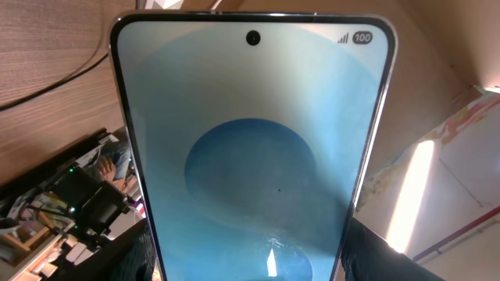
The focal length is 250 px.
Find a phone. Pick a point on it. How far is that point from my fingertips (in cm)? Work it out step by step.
Where the fingertips would meet: pixel (247, 231), depth ≈ 9.5 cm
Phone: pixel (252, 89), depth ≈ 6.8 cm
Ahead = object depth - fingertip depth = 6.8 - 9.5 = -2.7 cm
Right of the fingertips ≈ 0.2 cm
Down from the fingertips ≈ -4.8 cm
Straight-line distance = √(ahead² + right² + down²) = √((-2.7)² + 0.2² + (-4.8)²) = 5.5 cm
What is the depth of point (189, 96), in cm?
6.9
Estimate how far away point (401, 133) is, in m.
0.921
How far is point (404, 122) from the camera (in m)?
0.903
